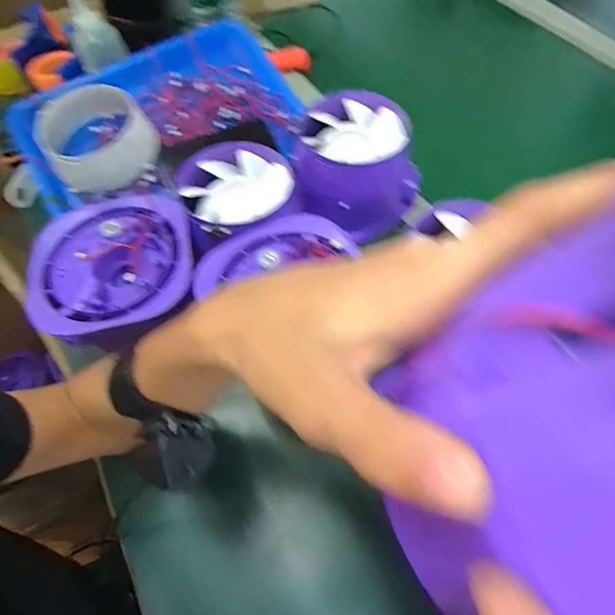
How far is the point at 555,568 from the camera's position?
94mm

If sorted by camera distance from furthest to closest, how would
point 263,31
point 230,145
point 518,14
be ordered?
point 518,14, point 263,31, point 230,145

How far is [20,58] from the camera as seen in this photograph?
0.727m

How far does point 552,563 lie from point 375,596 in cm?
49.9

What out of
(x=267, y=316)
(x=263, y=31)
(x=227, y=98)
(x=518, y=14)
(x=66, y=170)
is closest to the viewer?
(x=267, y=316)

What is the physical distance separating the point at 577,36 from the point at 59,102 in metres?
0.857

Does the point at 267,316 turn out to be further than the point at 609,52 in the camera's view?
No

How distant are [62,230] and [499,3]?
880 mm

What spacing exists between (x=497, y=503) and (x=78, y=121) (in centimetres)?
62.5

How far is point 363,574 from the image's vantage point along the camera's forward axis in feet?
1.697

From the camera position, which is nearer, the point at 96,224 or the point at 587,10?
the point at 96,224

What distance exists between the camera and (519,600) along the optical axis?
0.310ft

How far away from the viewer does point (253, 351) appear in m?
0.173

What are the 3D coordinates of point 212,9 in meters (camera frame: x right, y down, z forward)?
(-0.150, -0.471, 0.705)

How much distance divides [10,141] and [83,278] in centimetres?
34.1

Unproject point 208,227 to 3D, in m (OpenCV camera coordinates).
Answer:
(-0.091, -0.074, 0.414)

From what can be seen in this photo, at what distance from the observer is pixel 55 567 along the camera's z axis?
0.470 metres

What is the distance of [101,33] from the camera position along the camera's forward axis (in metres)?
0.656

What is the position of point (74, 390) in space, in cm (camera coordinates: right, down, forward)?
(-16.5, 5.9, 31.7)

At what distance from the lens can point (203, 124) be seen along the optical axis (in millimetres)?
582

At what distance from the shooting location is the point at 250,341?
175mm

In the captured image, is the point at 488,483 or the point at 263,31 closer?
the point at 488,483

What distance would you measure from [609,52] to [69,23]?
852mm
